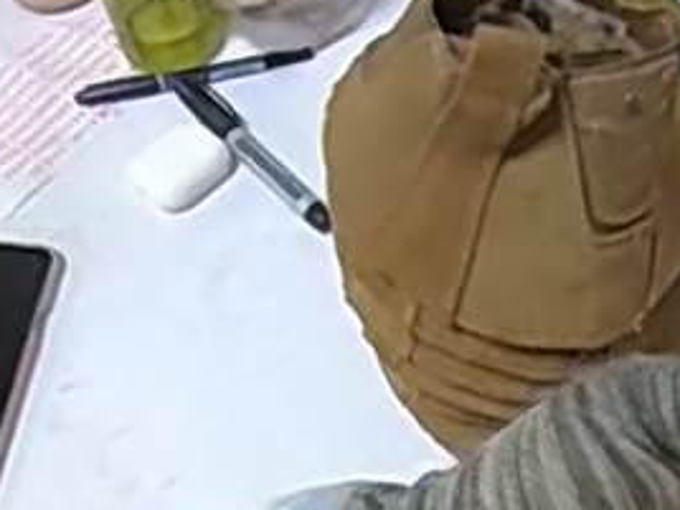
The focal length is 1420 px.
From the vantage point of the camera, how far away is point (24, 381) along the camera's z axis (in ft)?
2.62

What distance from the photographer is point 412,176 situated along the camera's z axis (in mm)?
537

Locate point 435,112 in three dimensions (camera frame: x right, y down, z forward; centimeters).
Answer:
(3.4, -5.0, 50.2)

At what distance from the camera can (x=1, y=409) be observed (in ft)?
2.61

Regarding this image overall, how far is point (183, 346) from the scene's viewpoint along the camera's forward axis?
0.80 meters

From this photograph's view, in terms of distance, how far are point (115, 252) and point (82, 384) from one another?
0.08 m

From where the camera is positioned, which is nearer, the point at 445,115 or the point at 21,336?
the point at 445,115

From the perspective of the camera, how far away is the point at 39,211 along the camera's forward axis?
856mm

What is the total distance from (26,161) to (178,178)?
10.1 centimetres

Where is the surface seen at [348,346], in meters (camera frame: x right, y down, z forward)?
(0.005, 0.051, 0.792)

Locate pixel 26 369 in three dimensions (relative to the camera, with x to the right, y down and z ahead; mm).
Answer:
(-172, 64, 801)

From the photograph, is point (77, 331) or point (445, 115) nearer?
point (445, 115)

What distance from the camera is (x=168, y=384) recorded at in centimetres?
79.2

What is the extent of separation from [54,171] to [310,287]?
183 millimetres

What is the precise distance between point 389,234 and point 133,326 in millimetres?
282

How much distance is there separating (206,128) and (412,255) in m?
0.32

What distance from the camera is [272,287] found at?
2.647ft

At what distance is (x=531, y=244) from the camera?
54.5 centimetres

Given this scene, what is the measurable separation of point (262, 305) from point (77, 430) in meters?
0.12

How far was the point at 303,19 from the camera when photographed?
90.7 cm
